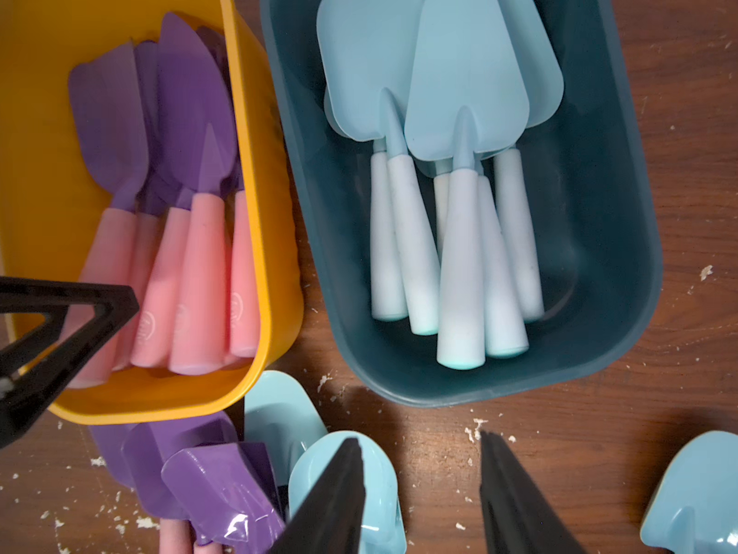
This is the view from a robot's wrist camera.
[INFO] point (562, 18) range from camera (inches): 7.1
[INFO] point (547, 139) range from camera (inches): 8.2
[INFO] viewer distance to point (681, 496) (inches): 7.4
